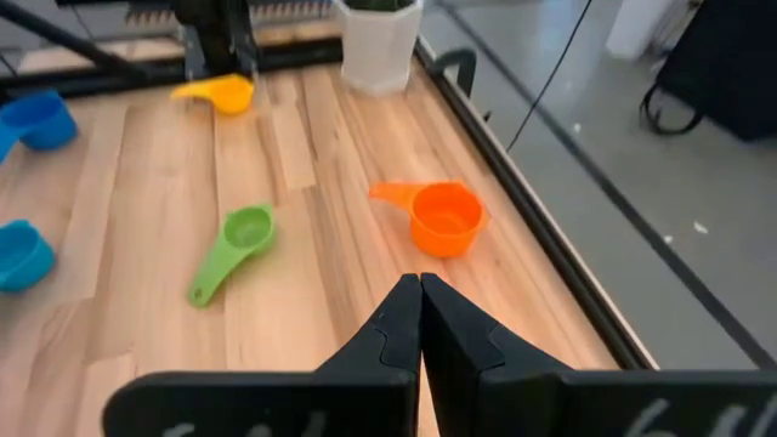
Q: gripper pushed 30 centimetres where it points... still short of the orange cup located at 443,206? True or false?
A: True
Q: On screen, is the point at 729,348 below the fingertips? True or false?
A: True
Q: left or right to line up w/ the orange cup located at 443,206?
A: Right
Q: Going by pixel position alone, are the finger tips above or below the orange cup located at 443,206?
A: Below
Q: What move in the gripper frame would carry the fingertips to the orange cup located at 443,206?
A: Right 6.3 centimetres, down 10.5 centimetres, forward 38.4 centimetres
